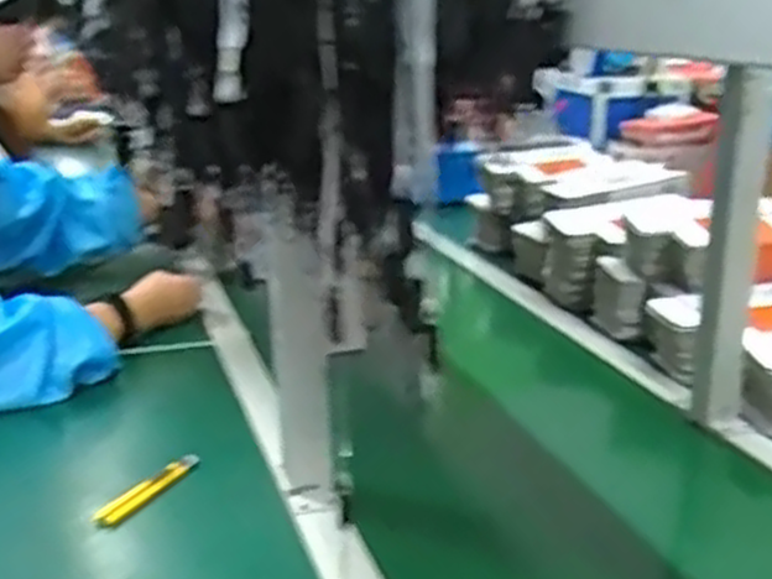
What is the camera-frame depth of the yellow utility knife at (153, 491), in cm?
85.0
